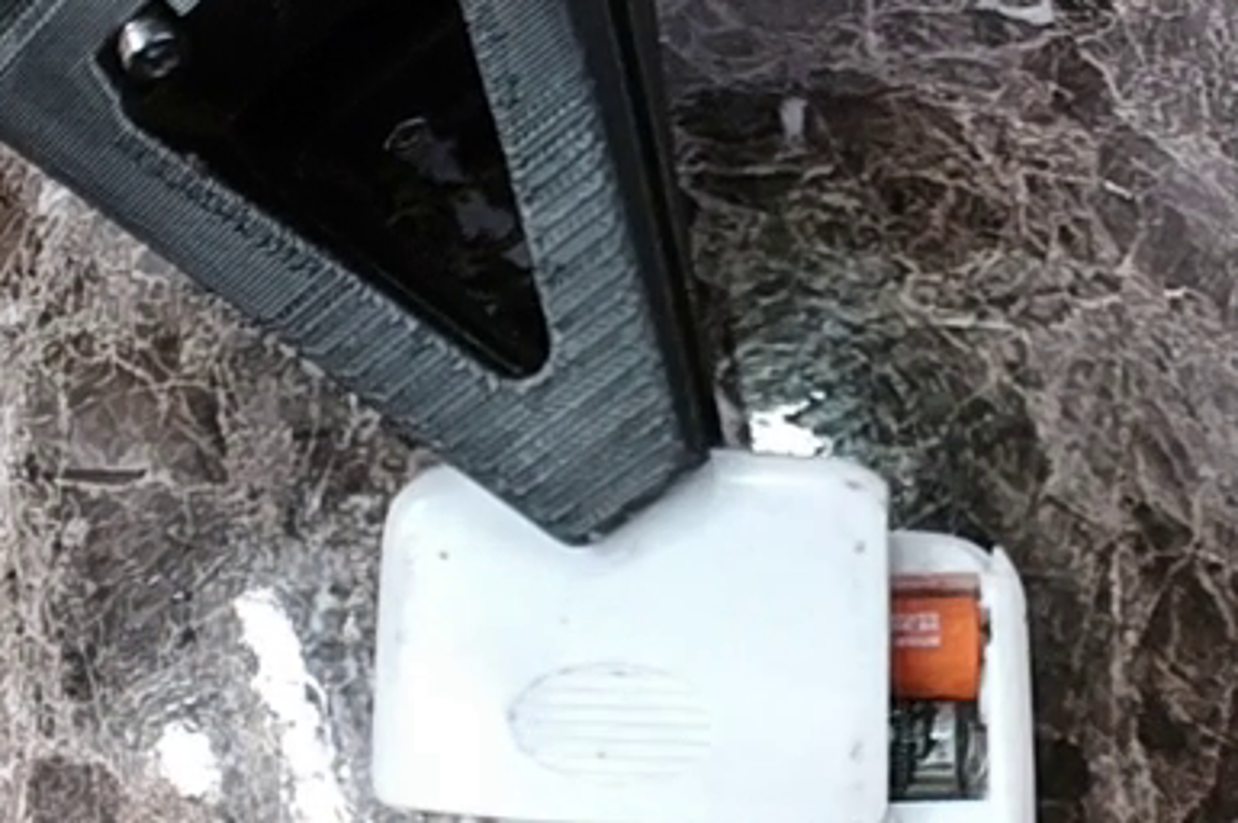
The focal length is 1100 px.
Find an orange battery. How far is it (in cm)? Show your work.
Location: (937, 615)
Edges: (937, 580), (937, 699)
Size in the image = 699 - 580 = 119 px
Actual size: about 1.1 cm
Depth = focal length * actual size / size in the image = 1100 * 1.1 / 119 = 10.2 cm
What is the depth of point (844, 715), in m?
0.092
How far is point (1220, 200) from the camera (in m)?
0.135
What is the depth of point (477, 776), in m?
0.092
